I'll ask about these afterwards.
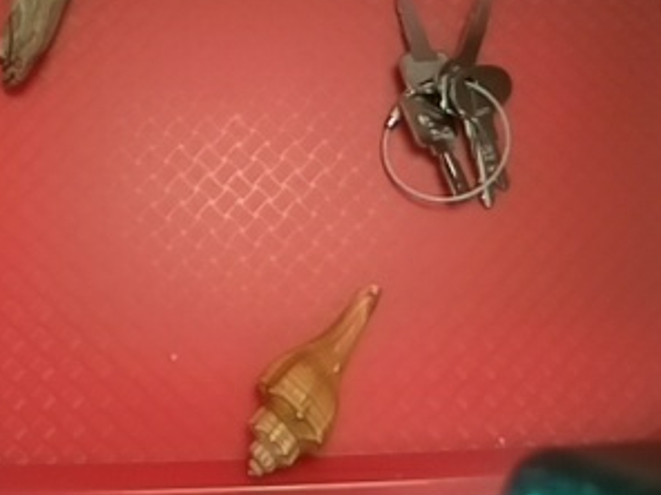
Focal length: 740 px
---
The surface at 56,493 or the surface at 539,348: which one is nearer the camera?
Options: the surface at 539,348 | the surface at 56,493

the surface at 56,493

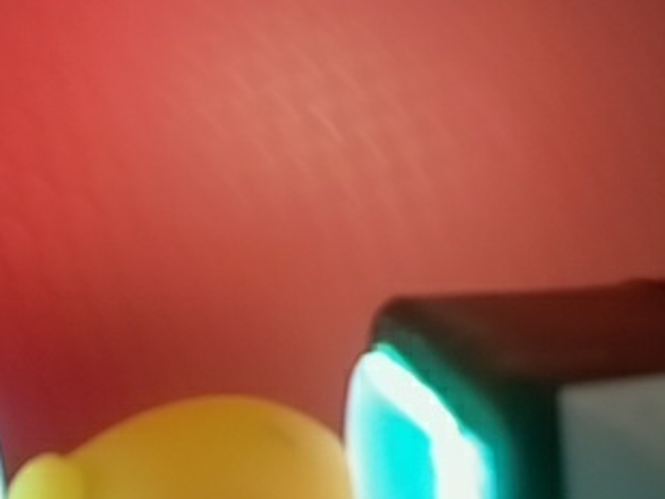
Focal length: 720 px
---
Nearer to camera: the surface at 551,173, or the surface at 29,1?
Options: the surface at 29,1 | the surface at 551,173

the surface at 29,1

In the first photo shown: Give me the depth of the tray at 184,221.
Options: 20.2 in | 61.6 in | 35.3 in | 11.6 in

11.6 in

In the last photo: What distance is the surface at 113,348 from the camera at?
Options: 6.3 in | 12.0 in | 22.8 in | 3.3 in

6.3 in

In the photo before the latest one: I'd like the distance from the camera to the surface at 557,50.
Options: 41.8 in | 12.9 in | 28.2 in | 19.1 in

12.9 in

